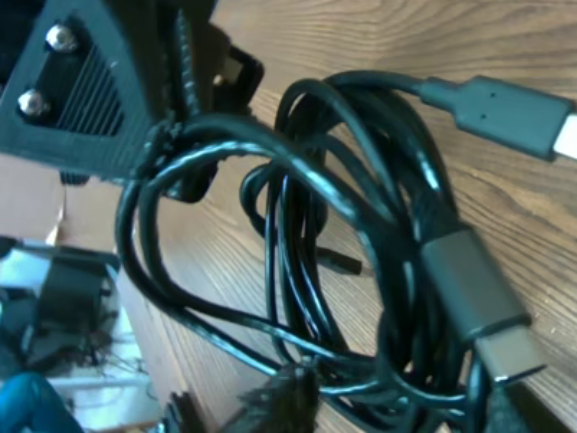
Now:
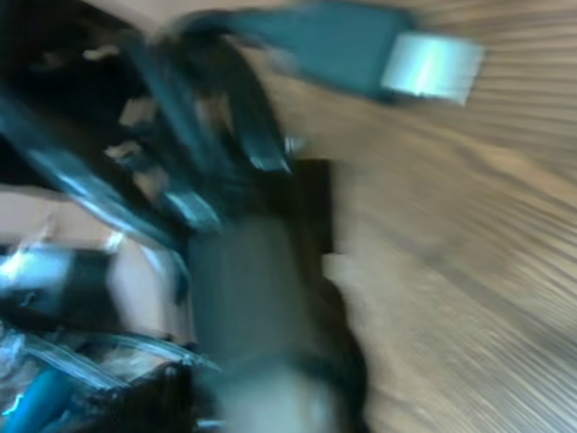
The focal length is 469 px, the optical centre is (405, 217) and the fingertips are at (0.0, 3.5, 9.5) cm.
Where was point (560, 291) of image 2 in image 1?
out of view
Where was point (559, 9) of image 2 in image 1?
out of view
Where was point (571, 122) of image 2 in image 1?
out of view
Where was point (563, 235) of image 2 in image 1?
out of view
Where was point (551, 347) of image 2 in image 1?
[570, 372]
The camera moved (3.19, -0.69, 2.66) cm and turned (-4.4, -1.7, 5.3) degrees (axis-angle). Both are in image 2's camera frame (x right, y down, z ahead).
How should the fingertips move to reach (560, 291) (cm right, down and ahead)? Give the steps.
In image 1: out of view, so can't triangulate
Estimated depth ≈ 22.2 cm
Right of the camera = (x − centre x) × depth / focal length = (560 − 405) × 22.2 / 469 = 7.3 cm
Down from the camera = (y − centre y) × depth / focal length = (291 − 217) × 22.2 / 469 = 3.5 cm
From the fingertips = (right, down, depth) − fingertips = (7.3, 3.5, 22.2) − (0.0, 3.5, 9.5) = (7.3, 0.0, 12.7) cm
Would closing now pinch that exact spot? no
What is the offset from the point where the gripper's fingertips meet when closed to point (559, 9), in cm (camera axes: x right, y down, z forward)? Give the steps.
In image 1: out of view, so can't triangulate
Estimated depth ≈ 23.9 cm
Right of the camera = (x − centre x) × depth / focal length = (559 − 405) × 23.9 / 469 = 7.8 cm
Down from the camera = (y − centre y) × depth / focal length = (9 − 217) × 23.9 / 469 = -10.6 cm
From the fingertips = (right, down, depth) − fingertips = (7.8, -10.6, 23.9) − (0.0, 3.5, 9.5) = (7.8, -14.1, 14.4) cm
Would closing now pinch that exact spot? no
